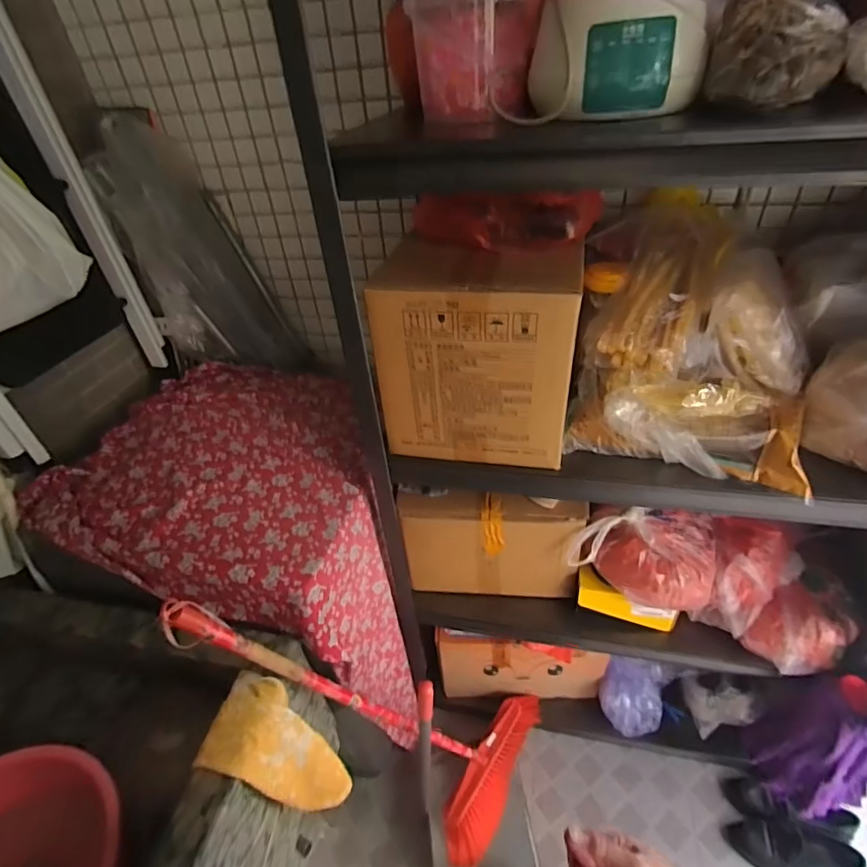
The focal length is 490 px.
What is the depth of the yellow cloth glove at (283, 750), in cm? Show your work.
Opposite edges: (210, 727), (352, 788)
Actual size: about 21.7 cm
Size in pixels = sqrt((352 - 210)^2 + (788 - 727)^2) = 155 px
Depth = focal length * actual size / size in pixels = 490 * 21.7 / 155 = 68.6 cm
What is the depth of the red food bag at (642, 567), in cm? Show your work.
Opposite edges: (569, 560), (716, 560)
Actual size: about 26.9 cm
Size in pixels = 716 - 569 = 147 px
Depth = focal length * actual size / size in pixels = 490 * 26.9 / 147 = 89.7 cm
